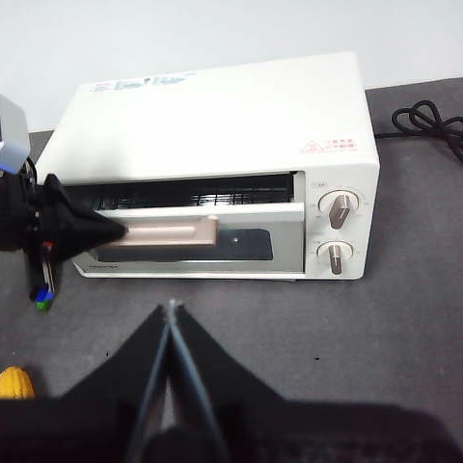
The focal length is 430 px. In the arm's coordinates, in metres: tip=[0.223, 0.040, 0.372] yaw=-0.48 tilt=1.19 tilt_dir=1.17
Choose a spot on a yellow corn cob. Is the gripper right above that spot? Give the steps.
Yellow corn cob: at (14, 385)
Spot straight below the gripper: below the picture
Gap right in the picture: about -0.240 m
Gap up in the picture: about 0.157 m
Picture right, in the arm's axes = (cos(yaw), sin(yaw)) = (cos(-0.48), sin(-0.48)) = (0.887, -0.462)
Picture up, in the arm's axes = (-sin(yaw), cos(yaw)) = (0.462, 0.887)
Move = gap right * picture right + gap up * picture up = -0.240 * (0.887, -0.462) + 0.157 * (0.462, 0.887) = (-0.140, 0.250) m
New position = tip + move = (0.223, 0.040) + (-0.140, 0.250) = (0.083, 0.290) m
Distance to move = sqrt((-0.140)^2 + 0.250^2) = 0.287 m
Lined up (within 0.02 m)? 0.287 >= 0.02, so no
